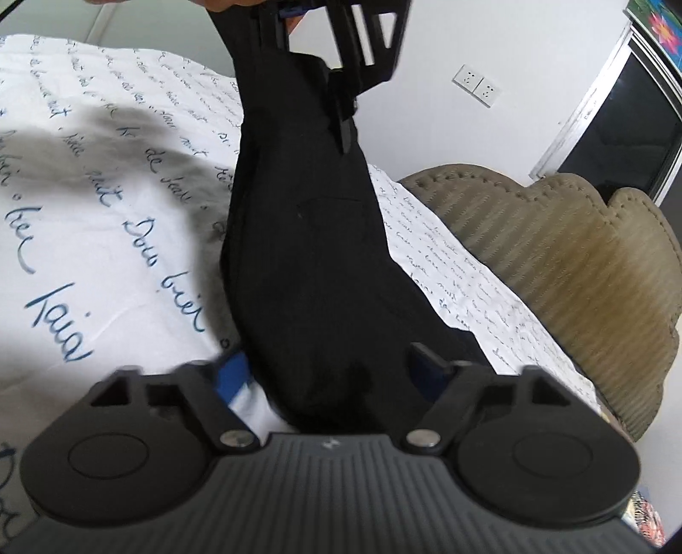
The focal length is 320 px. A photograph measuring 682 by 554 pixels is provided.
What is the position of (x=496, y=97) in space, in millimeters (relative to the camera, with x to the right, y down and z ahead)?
(616, -668, 949)

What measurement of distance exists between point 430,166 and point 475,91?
361 mm

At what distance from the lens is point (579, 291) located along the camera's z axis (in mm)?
1006

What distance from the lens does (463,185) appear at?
106.3 cm

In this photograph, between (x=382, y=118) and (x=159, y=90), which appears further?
(x=382, y=118)

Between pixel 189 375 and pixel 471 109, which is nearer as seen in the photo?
pixel 189 375

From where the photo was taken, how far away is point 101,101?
0.850ft

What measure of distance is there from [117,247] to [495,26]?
1.407 metres

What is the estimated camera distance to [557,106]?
878 mm

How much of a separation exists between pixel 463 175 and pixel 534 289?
1.733ft

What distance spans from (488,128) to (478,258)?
1.661ft

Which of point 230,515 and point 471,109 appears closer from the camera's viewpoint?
point 230,515

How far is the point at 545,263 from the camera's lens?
1031mm

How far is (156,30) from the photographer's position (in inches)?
24.75

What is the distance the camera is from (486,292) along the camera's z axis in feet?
2.066

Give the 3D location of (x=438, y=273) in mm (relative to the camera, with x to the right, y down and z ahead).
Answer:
(174, -2, 509)

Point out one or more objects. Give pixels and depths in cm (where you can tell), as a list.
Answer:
- pants (307, 256)
- socket (474, 82): 95.6 cm

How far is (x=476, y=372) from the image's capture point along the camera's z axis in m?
0.084
